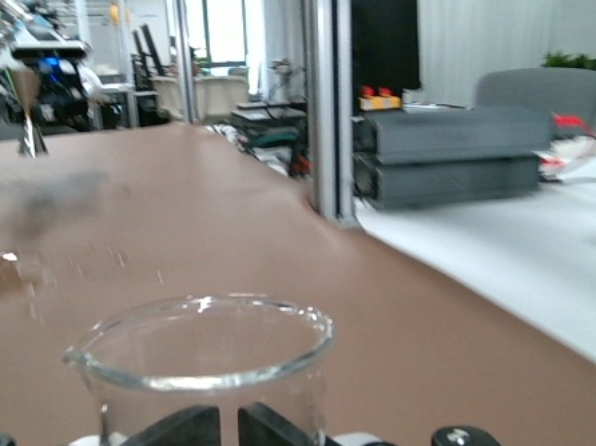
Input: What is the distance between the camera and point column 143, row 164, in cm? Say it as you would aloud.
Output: one hundred six centimetres
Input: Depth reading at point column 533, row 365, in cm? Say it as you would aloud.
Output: thirty-five centimetres
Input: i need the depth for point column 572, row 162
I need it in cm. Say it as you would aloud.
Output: eighty-one centimetres
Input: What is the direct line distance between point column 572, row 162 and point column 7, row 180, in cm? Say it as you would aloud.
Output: one hundred centimetres
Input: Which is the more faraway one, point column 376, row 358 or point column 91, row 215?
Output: point column 91, row 215
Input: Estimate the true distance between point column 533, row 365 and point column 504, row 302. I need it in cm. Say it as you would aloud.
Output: eleven centimetres
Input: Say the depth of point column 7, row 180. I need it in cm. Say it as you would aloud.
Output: ninety-eight centimetres
